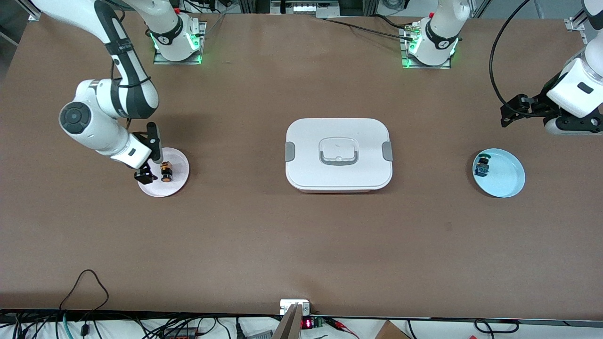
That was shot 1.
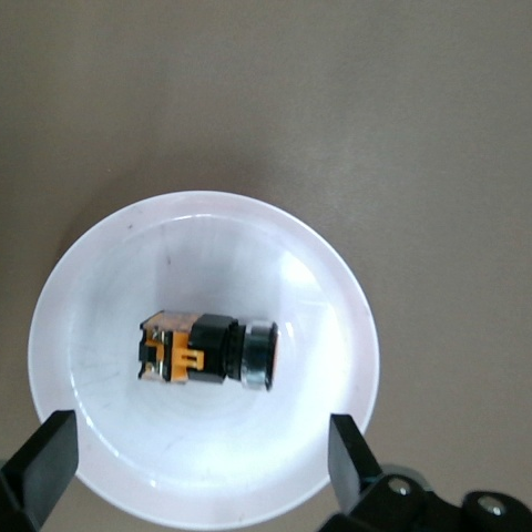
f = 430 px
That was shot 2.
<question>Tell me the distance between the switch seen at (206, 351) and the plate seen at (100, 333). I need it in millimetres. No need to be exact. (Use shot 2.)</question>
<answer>71</answer>
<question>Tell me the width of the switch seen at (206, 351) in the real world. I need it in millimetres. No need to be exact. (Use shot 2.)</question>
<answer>35</answer>
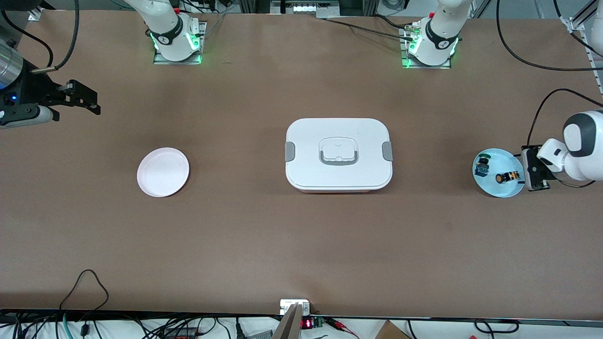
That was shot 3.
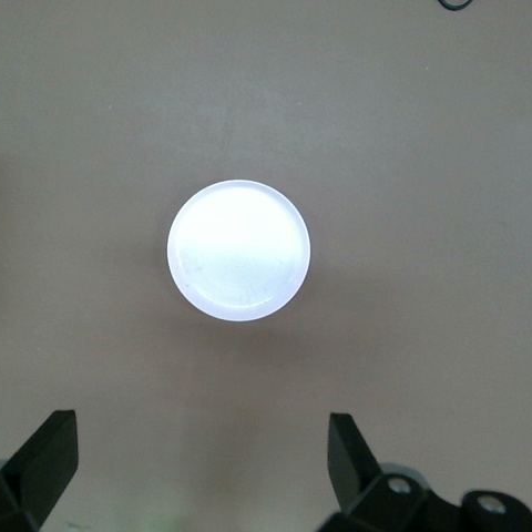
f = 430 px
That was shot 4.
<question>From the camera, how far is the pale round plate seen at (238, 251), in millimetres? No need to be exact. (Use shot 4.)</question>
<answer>570</answer>
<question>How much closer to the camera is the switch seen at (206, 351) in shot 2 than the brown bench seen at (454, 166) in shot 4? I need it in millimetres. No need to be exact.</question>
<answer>340</answer>
